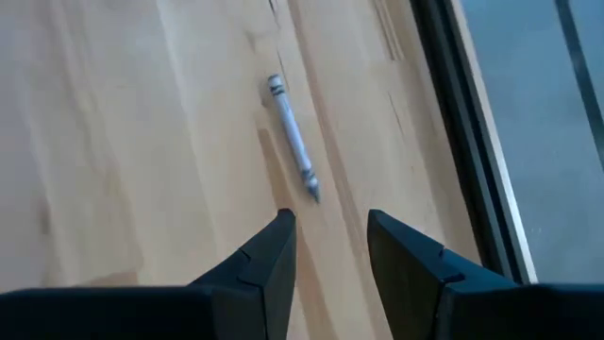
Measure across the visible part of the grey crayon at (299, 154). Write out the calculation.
True size ~ 9.3 cm
Endpoints: (273, 75), (316, 201)
Size in pixels = sqrt((316 - 273)**2 + (201 - 75)**2) = 133 px
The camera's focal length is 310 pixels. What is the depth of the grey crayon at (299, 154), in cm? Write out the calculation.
Depth = focal length * true size / size in pixels = 310 * 9.3 / 133 = 21.7 cm
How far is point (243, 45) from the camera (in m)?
0.213
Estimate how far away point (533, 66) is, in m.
1.342
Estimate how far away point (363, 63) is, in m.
0.228
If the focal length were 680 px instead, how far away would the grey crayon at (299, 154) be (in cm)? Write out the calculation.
Depth = focal length * true size / size in pixels = 680 * 9.3 / 133 = 47.5 cm
